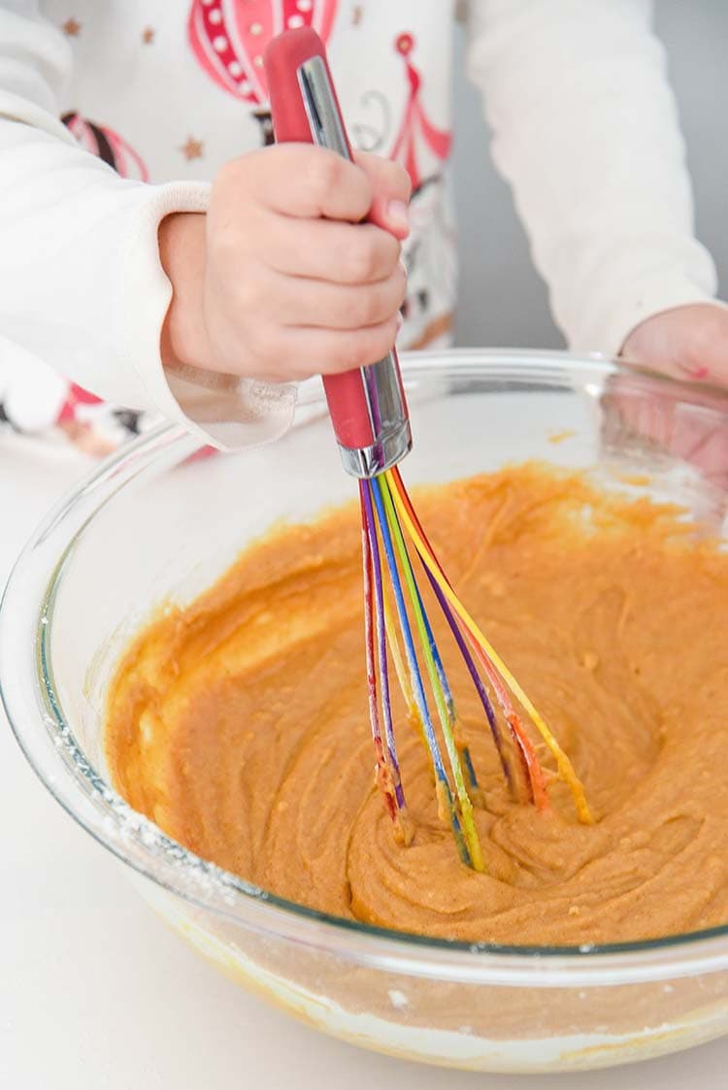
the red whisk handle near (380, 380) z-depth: 44.7 cm
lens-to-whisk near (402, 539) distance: 48.6 cm
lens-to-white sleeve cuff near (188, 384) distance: 50.5 cm
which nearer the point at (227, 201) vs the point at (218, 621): the point at (227, 201)
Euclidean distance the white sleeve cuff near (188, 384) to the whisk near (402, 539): 7.6 cm
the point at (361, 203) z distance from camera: 42.8 cm
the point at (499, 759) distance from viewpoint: 53.3 cm
